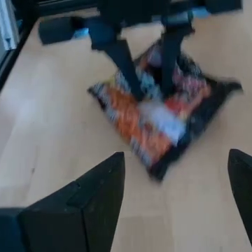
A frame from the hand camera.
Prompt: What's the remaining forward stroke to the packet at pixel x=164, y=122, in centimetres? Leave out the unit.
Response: 11.6

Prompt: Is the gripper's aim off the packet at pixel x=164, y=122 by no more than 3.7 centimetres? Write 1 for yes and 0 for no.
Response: 1

